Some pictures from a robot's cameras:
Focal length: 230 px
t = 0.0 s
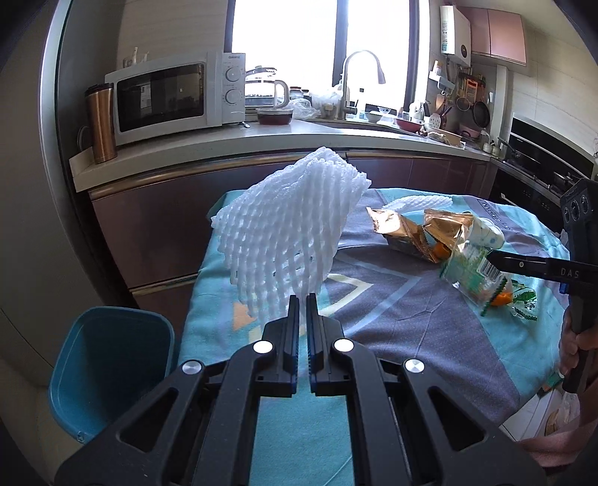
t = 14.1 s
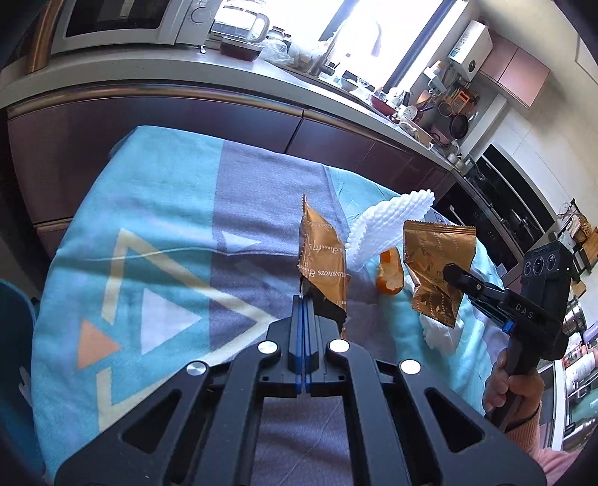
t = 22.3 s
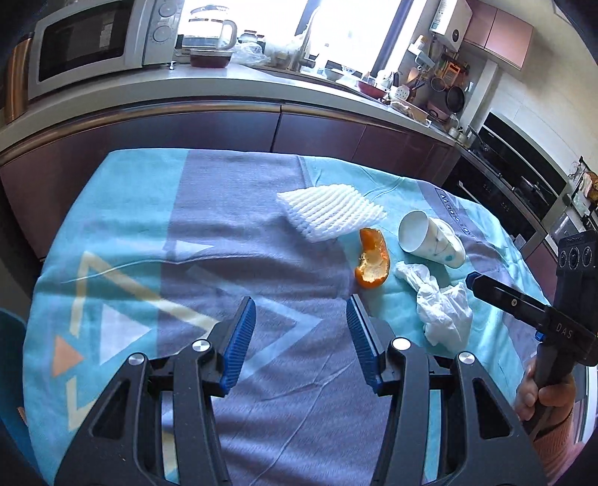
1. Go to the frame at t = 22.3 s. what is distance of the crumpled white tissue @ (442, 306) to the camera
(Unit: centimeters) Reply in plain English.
The crumpled white tissue @ (442, 306) sits about 18.0 cm away.
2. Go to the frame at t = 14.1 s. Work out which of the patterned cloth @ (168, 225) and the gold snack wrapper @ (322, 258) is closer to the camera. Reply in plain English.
It's the gold snack wrapper.
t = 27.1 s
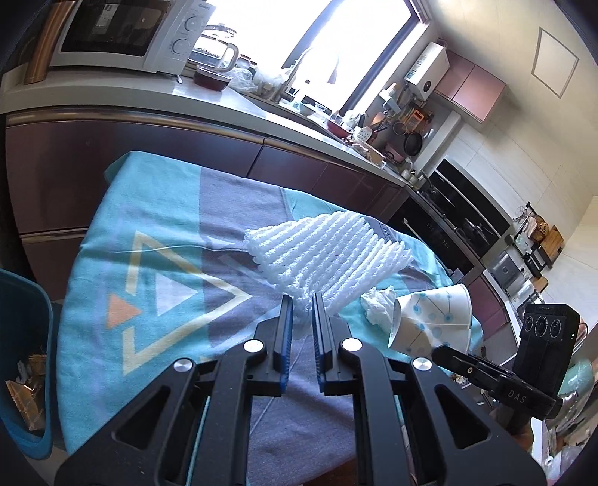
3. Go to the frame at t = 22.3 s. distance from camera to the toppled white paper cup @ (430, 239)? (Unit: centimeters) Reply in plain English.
That's 22.9 cm.
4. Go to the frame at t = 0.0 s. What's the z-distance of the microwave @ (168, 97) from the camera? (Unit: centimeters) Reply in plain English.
48.0 cm or so.
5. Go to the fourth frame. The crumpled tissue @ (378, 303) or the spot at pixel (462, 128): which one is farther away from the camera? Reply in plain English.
Looks like the spot at pixel (462, 128).
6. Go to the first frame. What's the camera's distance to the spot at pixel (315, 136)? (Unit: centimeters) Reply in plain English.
Around 56.6 cm.
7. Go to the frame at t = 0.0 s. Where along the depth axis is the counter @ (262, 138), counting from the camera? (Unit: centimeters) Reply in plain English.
About 50.9 cm.
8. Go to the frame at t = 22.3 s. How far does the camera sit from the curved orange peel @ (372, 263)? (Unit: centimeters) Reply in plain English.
About 20.3 cm.
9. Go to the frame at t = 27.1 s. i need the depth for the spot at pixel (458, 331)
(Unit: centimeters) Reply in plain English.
Roughly 15.9 cm.
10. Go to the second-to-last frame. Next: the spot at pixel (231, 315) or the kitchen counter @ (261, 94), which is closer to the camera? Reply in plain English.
It's the spot at pixel (231, 315).
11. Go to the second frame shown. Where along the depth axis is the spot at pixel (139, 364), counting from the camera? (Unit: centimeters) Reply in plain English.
Approximately 9.7 cm.
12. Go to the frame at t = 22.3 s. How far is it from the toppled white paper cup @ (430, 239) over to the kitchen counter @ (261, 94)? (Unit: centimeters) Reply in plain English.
Close to 43.6 cm.
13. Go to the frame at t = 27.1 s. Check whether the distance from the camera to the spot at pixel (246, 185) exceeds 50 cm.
no
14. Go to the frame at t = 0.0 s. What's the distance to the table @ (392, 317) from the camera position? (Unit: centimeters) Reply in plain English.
Its depth is about 20.1 cm.
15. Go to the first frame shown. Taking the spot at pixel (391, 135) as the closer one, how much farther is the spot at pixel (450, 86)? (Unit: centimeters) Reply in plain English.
The spot at pixel (450, 86) is 51.0 cm farther back.
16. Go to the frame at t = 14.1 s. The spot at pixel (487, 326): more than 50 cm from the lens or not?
no
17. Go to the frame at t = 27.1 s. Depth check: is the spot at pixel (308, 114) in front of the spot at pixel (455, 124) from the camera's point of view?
yes
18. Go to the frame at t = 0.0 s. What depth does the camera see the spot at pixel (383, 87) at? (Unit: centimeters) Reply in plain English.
It's roughly 130.4 cm from the lens.
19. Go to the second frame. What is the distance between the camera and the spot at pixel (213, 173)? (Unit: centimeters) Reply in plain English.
Its depth is about 23.5 cm.
